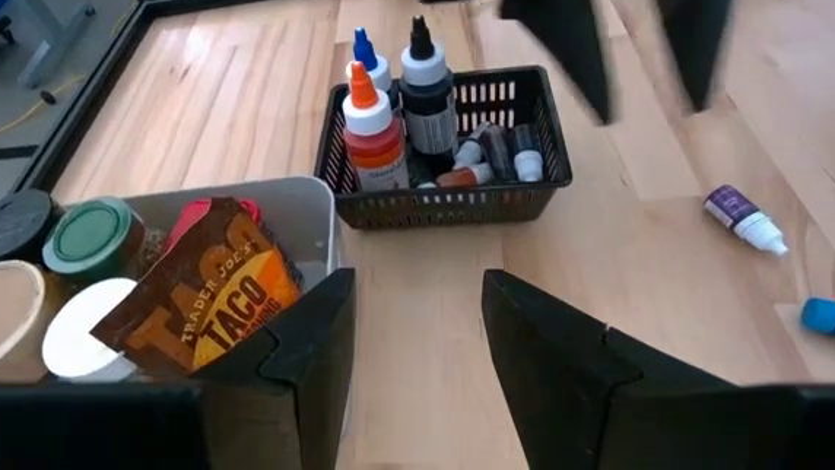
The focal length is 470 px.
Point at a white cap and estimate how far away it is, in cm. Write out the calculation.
Pixel: (367, 120)
Opposite edges: (344, 118), (390, 109)
Size in pixels = √((390 - 344)² + (118 - 109)²) = 47 px
Real size ≈ 2.6 cm
Depth = focal length × real size / size in pixels = 470 × 2.6 / 47 = 26.0 cm
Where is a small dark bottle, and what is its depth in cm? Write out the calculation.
Pixel: (428, 104)
Opposite edges: (401, 98), (453, 92)
Size in pixels = √((453 - 401)² + (98 - 92)²) = 52 px
Real size ≈ 3.3 cm
Depth = focal length × real size / size in pixels = 470 × 3.3 / 52 = 29.8 cm
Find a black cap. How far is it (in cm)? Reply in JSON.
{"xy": [422, 45], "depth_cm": 27.4}
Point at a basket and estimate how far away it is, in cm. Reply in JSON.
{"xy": [502, 97], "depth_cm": 33.7}
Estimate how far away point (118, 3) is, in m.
2.643
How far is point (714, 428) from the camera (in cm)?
4.2
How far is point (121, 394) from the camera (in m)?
0.035
